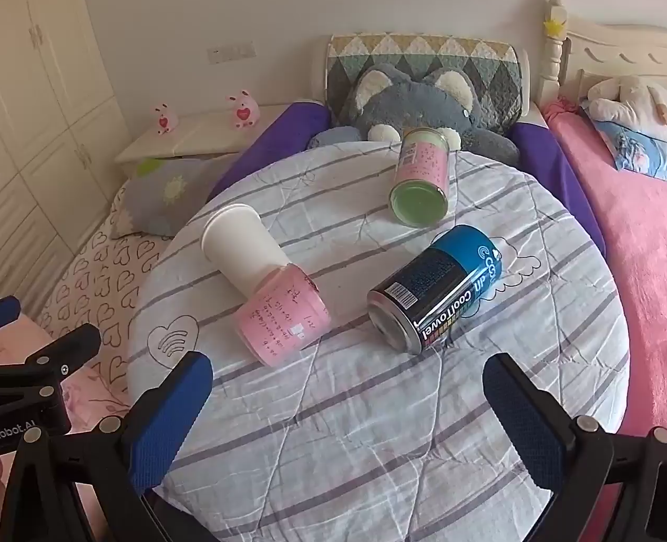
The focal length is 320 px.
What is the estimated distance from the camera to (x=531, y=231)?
324mm

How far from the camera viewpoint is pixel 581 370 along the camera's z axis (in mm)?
211

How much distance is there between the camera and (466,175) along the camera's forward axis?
40.4 cm

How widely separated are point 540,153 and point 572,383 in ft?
2.300

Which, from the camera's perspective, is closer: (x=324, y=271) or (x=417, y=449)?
(x=417, y=449)

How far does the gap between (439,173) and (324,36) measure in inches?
41.73

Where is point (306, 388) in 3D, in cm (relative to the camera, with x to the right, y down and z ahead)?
(-2.2, 9.5, 24.9)

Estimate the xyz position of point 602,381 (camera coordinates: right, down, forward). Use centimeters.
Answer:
(23.3, 9.9, 19.8)

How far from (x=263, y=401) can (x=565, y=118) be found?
1.200 meters

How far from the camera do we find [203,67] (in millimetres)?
1214

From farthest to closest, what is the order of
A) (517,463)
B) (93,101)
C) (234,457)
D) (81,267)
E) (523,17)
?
(93,101)
(81,267)
(523,17)
(234,457)
(517,463)

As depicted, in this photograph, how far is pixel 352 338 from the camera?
275mm

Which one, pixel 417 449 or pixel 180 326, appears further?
pixel 180 326

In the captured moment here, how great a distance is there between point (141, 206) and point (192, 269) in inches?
37.41

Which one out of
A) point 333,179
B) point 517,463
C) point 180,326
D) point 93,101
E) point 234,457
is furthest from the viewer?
point 93,101

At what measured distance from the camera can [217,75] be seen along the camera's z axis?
4.054ft

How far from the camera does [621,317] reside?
0.234 m

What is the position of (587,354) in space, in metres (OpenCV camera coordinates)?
(0.226, 0.076, 0.218)

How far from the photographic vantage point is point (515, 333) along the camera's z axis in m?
0.249

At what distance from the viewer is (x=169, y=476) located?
0.684 ft

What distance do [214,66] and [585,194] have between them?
4.959 feet

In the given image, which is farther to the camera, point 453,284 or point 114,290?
point 114,290

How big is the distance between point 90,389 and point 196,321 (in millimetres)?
511
